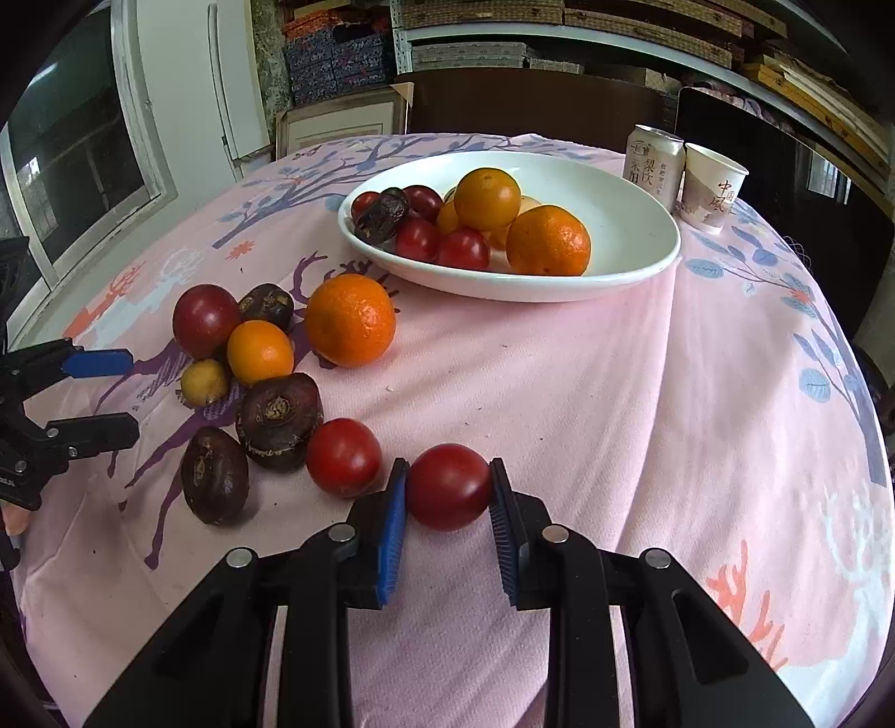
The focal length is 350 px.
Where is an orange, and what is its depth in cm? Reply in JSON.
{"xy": [349, 317], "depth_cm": 14.3}
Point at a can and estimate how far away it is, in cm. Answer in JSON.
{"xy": [654, 155], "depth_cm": 23.4}
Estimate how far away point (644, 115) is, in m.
0.66
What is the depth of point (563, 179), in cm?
28.7
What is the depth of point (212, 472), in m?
0.11
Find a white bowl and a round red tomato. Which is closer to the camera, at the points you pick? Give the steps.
White bowl: at (635, 238), depth ≈ 22.0 cm
Round red tomato: at (448, 481), depth ≈ 10.5 cm
Depths: 10.5 < 22.0
Closer to the camera: round red tomato
